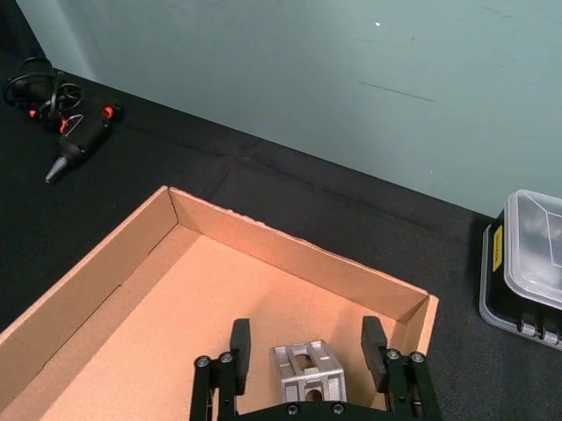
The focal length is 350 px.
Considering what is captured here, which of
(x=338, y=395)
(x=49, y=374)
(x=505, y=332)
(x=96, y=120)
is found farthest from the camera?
(x=96, y=120)

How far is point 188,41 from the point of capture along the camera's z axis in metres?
0.679

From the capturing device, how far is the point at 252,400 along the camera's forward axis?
0.196 meters

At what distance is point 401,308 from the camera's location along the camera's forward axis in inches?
8.84

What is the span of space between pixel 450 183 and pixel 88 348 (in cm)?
59.2

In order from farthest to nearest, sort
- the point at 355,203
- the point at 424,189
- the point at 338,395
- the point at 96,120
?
the point at 424,189 > the point at 96,120 > the point at 355,203 > the point at 338,395

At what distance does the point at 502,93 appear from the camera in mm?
471

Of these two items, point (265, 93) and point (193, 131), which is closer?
point (193, 131)

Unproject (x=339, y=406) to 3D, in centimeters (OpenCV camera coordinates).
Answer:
(1.8, 6.0, 10.5)

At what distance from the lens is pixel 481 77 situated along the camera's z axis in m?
0.472

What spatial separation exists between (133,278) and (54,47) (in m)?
0.855

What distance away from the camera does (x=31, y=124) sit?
0.370 meters

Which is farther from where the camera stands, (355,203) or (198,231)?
(355,203)

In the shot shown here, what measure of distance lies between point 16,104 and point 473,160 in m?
0.619

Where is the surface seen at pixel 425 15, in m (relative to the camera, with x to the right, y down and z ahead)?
(0.193, -0.261, 0.456)

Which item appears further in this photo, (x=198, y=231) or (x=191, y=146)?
(x=191, y=146)

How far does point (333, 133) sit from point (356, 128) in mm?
49

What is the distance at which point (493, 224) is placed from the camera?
27.3cm

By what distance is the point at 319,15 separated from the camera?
0.523 m

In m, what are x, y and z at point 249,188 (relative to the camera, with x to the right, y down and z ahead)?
(-0.028, -0.021, 0.316)

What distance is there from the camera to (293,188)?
0.318 m

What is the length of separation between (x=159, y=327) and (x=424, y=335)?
0.161 metres

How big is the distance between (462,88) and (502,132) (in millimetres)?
92
